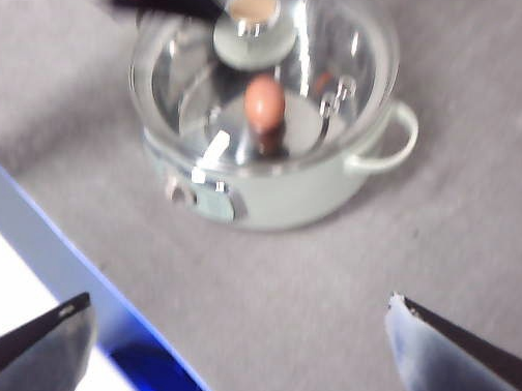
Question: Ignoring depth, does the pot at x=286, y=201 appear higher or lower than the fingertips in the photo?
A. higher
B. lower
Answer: A

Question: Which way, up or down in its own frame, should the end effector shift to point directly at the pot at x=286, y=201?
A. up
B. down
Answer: B

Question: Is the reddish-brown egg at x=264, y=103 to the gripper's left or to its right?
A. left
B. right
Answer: B

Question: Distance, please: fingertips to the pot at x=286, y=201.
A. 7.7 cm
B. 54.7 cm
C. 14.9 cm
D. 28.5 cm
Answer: D

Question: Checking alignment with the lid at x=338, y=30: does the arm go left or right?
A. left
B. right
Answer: B

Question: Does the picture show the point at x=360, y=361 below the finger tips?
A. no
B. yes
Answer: B

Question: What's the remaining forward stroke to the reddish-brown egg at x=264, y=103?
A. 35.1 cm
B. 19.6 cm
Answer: A

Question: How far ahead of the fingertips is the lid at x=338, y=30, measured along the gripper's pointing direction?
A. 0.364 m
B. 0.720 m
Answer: A

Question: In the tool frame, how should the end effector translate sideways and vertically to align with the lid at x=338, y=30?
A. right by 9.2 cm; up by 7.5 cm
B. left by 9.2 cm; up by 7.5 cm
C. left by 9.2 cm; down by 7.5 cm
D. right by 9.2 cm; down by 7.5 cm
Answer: A

